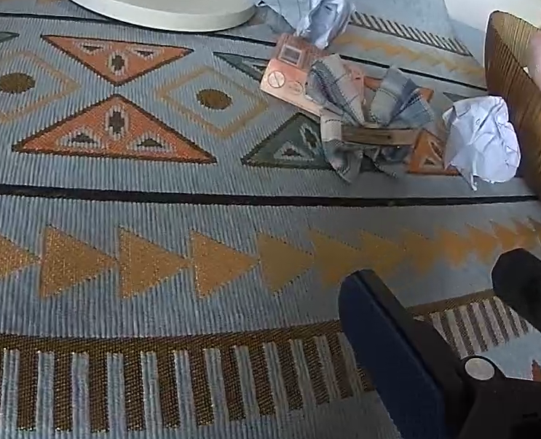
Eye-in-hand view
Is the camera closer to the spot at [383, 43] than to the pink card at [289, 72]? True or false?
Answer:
False
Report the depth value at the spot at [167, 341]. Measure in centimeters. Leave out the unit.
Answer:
13.6
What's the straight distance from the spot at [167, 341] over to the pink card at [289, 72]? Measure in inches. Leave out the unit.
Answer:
6.0
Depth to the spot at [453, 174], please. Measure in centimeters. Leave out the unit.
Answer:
26.2
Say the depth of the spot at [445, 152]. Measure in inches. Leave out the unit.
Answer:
10.2
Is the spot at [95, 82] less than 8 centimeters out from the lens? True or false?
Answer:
False
